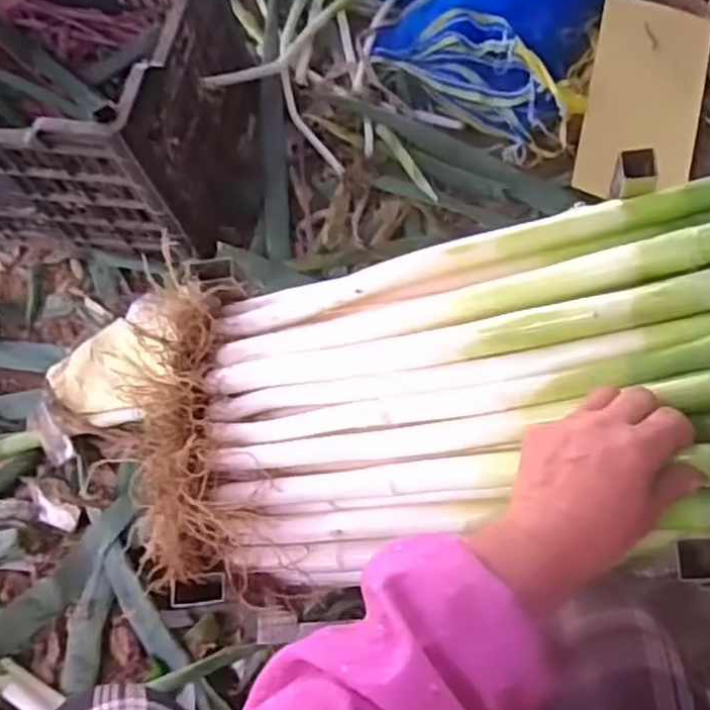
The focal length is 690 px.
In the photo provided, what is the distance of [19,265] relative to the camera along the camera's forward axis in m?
1.051

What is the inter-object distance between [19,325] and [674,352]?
2.875 feet

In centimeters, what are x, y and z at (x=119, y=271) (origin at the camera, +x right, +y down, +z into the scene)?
(-30.6, -10.3, 100.8)

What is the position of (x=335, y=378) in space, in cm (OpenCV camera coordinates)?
(-1.0, 2.2, 54.0)

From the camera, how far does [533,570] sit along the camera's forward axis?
0.345 m

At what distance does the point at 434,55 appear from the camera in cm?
102.0

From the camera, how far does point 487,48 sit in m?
0.985

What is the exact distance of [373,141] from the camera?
101.5 cm

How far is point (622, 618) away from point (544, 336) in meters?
0.186

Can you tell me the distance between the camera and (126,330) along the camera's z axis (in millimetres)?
943

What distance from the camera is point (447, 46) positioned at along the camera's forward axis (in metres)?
1.010

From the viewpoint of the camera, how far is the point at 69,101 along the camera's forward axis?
1.033 meters

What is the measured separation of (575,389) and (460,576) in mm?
182

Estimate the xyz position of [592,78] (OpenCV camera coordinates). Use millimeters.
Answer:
(331, -369, 960)

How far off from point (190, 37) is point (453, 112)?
0.357m

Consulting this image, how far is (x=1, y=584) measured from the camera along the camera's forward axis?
0.875 m

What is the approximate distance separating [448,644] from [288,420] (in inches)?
10.72

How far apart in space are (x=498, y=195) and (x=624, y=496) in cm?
69.8
